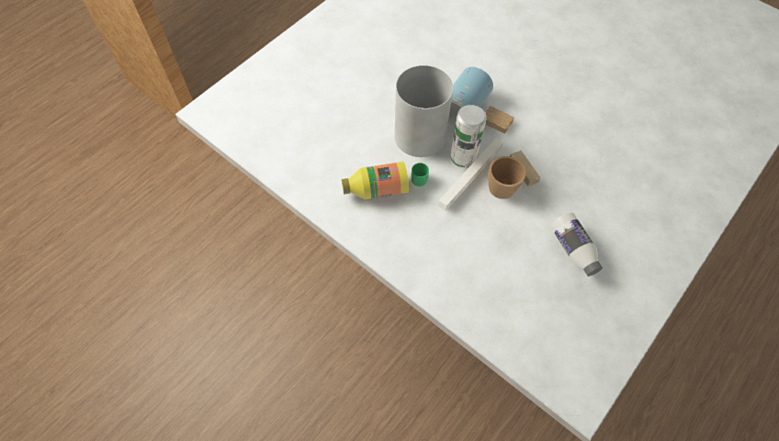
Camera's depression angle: 61°
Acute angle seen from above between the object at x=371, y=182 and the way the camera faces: 78°
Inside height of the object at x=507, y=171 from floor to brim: 2.2 inches
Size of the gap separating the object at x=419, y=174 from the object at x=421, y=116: 1.4 inches
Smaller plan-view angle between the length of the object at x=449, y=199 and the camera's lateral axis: 51°
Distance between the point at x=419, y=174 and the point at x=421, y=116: 5.2 inches
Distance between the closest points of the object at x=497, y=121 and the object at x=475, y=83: 0.6 inches
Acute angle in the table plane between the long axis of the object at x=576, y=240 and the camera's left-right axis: 68°
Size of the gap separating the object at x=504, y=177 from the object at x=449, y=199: 0.9 inches
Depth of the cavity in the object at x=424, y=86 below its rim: 5.8 inches
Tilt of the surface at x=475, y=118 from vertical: 90°
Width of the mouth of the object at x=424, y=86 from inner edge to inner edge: 4.1 inches
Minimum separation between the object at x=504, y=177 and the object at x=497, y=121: 4.0 inches
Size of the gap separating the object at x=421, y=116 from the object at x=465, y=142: 0.9 inches
